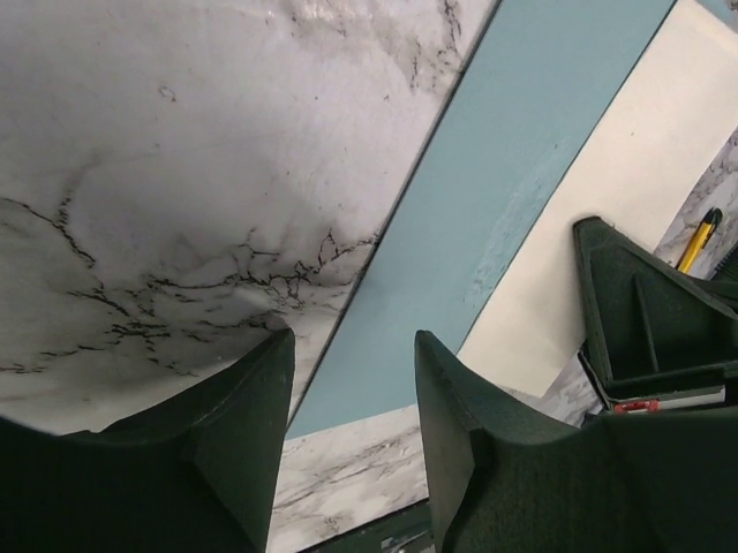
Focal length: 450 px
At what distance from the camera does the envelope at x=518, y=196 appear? approximately 18.2 centimetres
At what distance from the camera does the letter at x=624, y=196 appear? approximately 21.1 centimetres
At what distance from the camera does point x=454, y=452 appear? approximately 7.6 centimetres
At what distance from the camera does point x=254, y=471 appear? approximately 10.1 centimetres
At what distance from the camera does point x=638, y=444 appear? approximately 3.2 centimetres
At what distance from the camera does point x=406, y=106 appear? approximately 12.1 centimetres
